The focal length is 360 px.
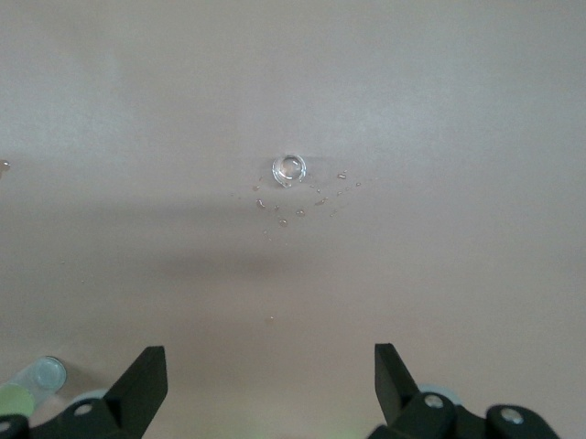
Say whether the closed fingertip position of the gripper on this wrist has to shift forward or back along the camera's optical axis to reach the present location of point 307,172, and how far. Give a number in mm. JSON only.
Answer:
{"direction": "forward", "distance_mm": 435}

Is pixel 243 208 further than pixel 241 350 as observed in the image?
No

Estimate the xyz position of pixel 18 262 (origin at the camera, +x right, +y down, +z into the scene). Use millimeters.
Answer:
(-515, 77, 654)

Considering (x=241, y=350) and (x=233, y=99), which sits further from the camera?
(x=241, y=350)

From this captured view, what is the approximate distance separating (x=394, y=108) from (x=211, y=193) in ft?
1.101

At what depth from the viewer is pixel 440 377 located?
65.3cm

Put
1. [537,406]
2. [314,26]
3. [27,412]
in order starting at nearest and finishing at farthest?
[314,26] → [27,412] → [537,406]

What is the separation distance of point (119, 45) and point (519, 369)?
35.37 inches

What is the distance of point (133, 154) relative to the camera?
60.7 centimetres

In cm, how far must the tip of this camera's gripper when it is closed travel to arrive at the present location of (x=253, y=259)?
47.0

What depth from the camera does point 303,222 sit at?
61.4cm

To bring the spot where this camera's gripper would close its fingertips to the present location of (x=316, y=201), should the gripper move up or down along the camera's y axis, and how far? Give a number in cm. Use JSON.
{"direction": "up", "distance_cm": 9.3}

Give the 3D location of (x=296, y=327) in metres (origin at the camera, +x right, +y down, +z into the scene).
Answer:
(0.002, 0.196, 0.649)

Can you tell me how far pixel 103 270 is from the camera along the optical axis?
64.8cm

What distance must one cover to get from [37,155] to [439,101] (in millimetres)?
693

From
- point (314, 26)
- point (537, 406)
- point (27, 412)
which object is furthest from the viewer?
point (537, 406)

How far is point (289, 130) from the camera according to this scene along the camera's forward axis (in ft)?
1.928

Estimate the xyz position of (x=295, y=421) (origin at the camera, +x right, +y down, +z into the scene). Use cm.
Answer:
(0.0, 38.9, 68.4)

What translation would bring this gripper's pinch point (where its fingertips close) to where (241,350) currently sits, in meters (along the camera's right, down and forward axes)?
(-0.090, 0.184, 0.499)

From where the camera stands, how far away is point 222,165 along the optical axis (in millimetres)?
603

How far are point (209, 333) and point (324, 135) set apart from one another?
16.34 inches

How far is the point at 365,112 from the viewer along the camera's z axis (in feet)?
1.897

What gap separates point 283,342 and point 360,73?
0.488 m

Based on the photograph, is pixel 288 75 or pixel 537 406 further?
pixel 537 406

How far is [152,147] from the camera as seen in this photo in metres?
0.603

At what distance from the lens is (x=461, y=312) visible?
2.066 ft

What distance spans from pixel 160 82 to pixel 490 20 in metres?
0.535
